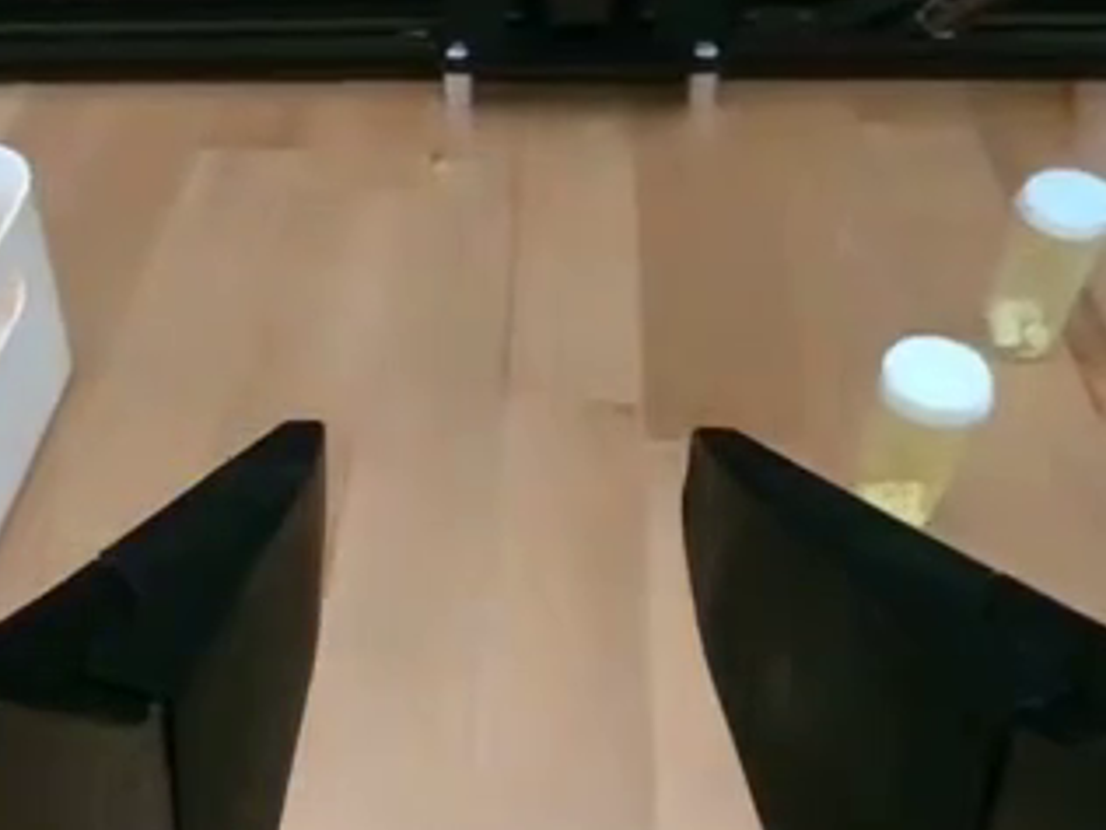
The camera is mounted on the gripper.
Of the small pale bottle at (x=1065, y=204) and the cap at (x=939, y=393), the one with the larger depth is the small pale bottle.
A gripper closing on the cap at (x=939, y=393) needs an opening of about 1.1 in.
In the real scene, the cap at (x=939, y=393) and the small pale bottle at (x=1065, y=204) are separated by 3.7 in, point to point.
